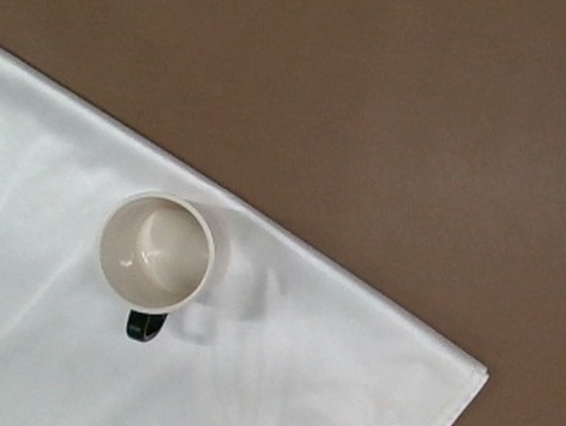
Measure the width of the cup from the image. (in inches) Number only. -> 3.8
